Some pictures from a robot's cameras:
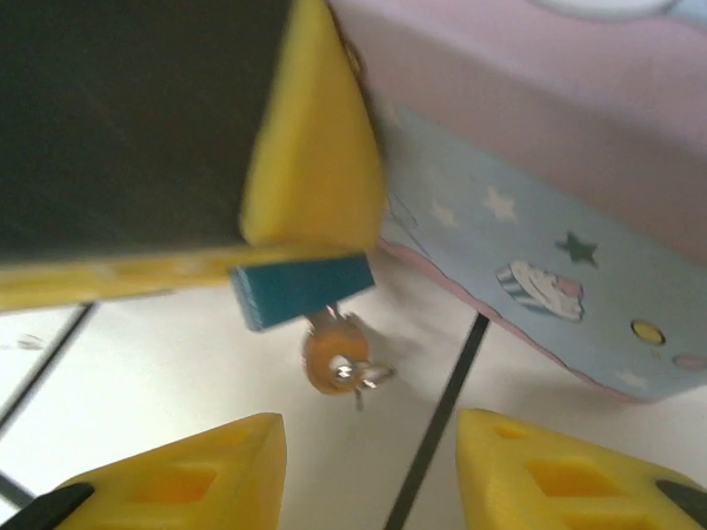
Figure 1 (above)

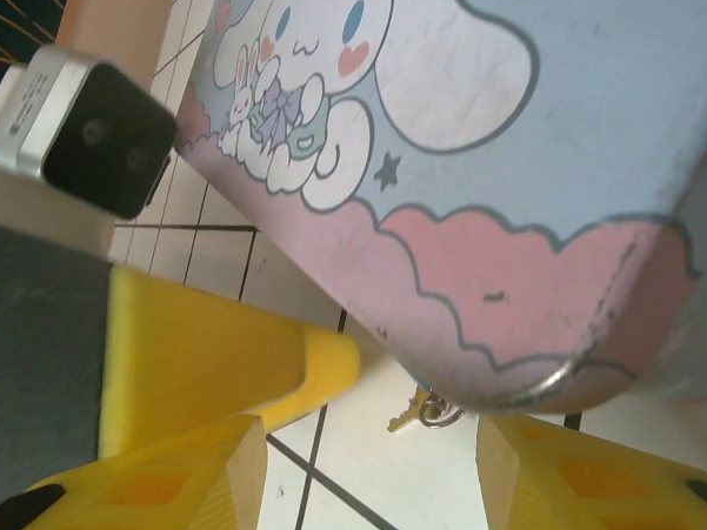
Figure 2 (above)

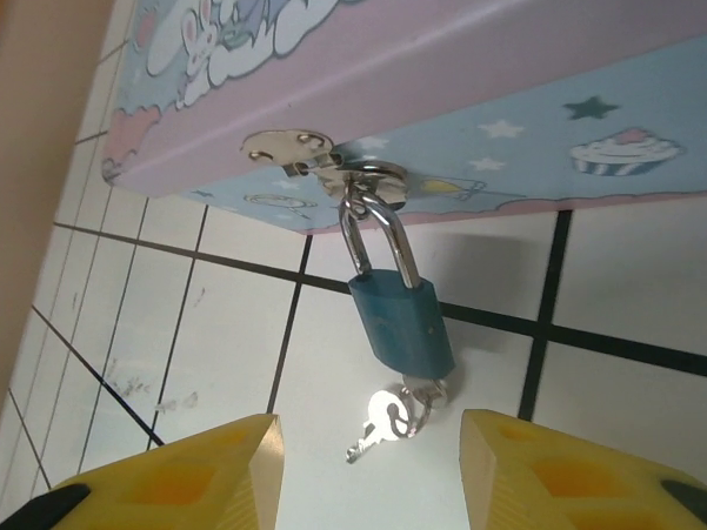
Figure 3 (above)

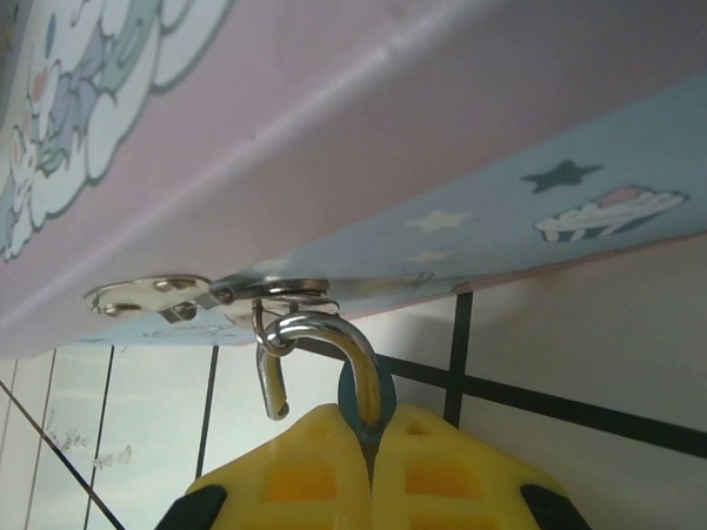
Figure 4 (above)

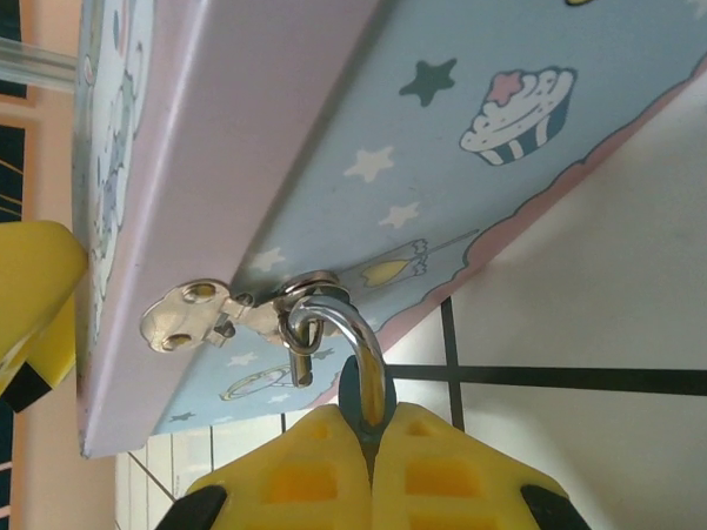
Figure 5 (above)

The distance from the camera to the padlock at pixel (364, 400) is 8.4 centimetres.
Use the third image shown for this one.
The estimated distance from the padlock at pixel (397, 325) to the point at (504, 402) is 3.4 centimetres.
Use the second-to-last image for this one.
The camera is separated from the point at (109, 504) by 21.6 centimetres.
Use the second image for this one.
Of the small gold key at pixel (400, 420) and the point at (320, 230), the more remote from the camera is the small gold key at pixel (400, 420).
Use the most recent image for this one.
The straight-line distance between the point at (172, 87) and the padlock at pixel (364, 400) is 6.1 centimetres.
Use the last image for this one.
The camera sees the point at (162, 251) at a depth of 6.1 centimetres.
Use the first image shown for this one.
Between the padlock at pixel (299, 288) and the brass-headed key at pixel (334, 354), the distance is 1.7 centimetres.
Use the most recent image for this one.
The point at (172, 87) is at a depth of 4.3 centimetres.
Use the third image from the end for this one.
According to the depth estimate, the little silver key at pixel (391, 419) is 13.7 centimetres from the camera.
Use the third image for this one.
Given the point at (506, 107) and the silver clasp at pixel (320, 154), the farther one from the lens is the silver clasp at pixel (320, 154).
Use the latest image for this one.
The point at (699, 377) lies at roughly 7.1 centimetres from the camera.
